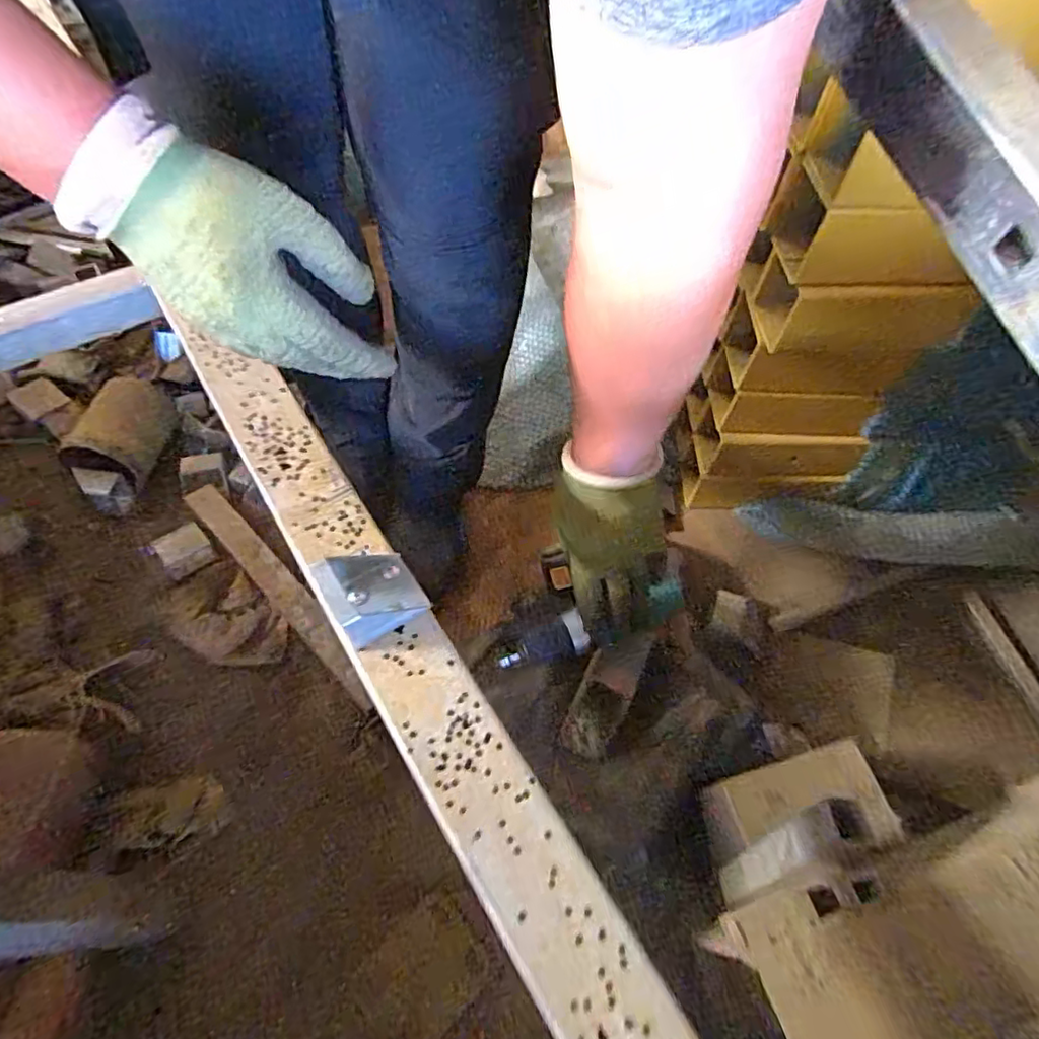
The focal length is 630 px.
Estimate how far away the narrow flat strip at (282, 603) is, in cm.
82.1
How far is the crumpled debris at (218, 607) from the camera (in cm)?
81.0
